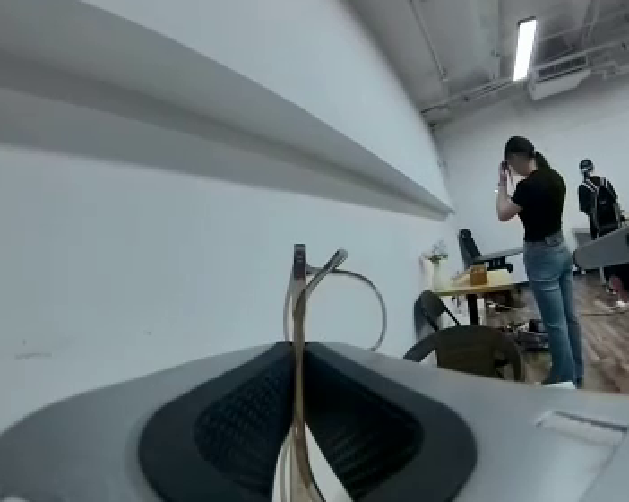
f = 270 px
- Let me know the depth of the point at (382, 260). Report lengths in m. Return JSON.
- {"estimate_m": 1.33}
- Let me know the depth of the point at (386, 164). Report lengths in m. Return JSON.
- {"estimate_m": 1.17}
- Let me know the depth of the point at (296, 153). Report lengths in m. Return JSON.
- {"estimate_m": 0.85}
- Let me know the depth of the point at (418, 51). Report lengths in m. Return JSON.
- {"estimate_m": 2.46}
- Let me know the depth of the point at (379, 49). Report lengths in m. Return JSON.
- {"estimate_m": 2.12}
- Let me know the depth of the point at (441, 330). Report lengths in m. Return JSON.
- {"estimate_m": 1.32}
